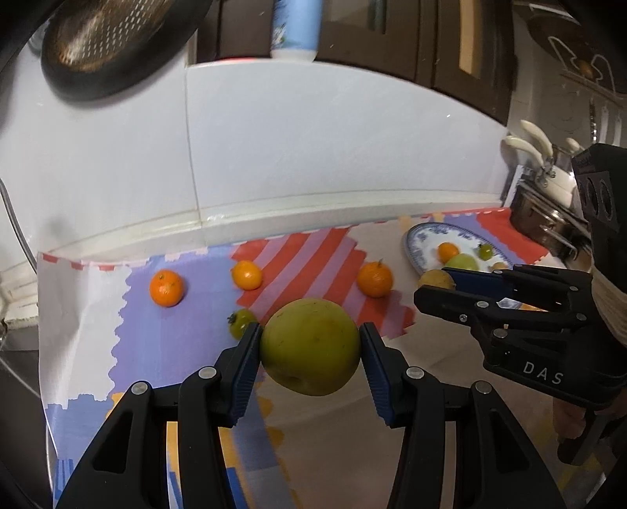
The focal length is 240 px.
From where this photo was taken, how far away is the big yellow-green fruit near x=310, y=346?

From the viewpoint of this photo, the big yellow-green fruit near x=310, y=346 is 8.8 centimetres away.

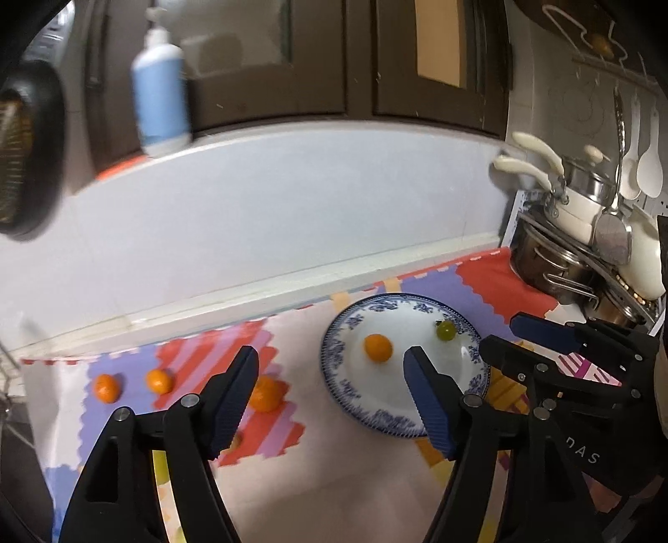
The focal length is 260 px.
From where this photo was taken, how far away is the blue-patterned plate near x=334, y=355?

From the viewpoint of this photo, the blue-patterned plate near x=334, y=355 is 29.9 centimetres away.

